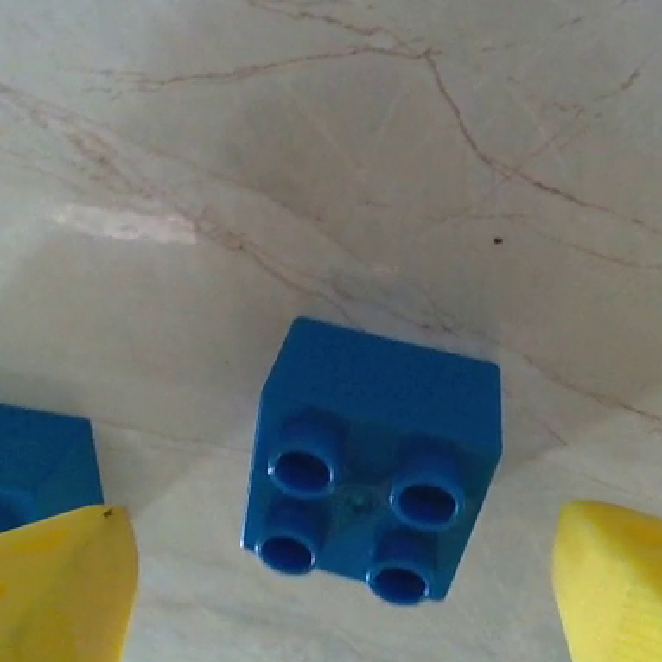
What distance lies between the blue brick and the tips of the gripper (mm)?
The distance from the fingertips to the blue brick is 13 mm.
